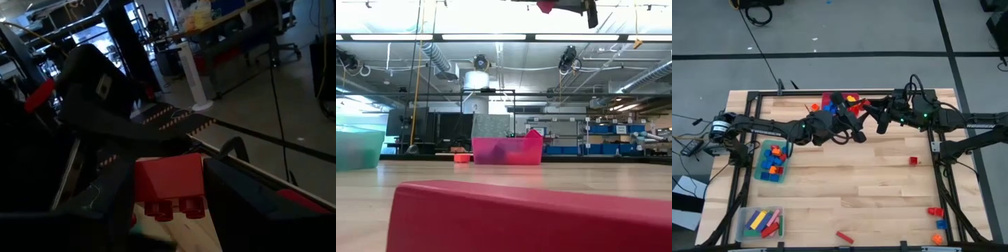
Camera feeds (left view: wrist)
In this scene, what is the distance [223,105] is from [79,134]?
3.02 metres

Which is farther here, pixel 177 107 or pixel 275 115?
pixel 177 107

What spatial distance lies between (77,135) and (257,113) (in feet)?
8.60

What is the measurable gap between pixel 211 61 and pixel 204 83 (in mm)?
552

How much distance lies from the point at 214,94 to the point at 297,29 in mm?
1825

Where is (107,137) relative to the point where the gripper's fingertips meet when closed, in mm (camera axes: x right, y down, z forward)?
(-37, -12, 22)

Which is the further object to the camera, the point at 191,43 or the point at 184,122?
the point at 191,43

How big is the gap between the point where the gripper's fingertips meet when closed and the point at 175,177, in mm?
12

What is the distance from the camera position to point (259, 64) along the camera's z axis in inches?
152.68

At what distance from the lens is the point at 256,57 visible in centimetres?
393.7

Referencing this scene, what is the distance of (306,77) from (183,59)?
152.2 cm

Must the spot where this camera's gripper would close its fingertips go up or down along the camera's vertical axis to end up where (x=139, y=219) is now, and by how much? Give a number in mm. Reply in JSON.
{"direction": "down", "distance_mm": 229}

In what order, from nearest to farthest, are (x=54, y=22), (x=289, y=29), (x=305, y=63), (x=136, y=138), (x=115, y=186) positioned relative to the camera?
1. (x=115, y=186)
2. (x=136, y=138)
3. (x=305, y=63)
4. (x=289, y=29)
5. (x=54, y=22)

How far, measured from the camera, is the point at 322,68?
2.17 metres

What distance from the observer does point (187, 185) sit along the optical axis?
0.10 metres

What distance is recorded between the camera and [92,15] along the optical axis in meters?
4.62

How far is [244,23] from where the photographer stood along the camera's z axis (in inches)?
128.56

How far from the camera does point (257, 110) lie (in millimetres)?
2622

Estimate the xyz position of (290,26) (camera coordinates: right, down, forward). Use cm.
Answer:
(184.8, -151.0, 358.6)

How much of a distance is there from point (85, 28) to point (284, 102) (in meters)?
4.06

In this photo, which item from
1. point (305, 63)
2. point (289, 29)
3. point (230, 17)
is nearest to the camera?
point (230, 17)

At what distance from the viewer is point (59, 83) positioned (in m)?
0.15

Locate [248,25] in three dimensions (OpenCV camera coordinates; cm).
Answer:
(112.4, -140.8, 328.2)

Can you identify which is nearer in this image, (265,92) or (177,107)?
(265,92)

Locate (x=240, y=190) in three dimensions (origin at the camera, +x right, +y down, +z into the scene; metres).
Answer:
(0.023, 0.021, 0.074)

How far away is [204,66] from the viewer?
3.27m

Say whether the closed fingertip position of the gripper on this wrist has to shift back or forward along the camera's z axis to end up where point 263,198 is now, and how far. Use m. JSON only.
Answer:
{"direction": "back", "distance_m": 0.041}
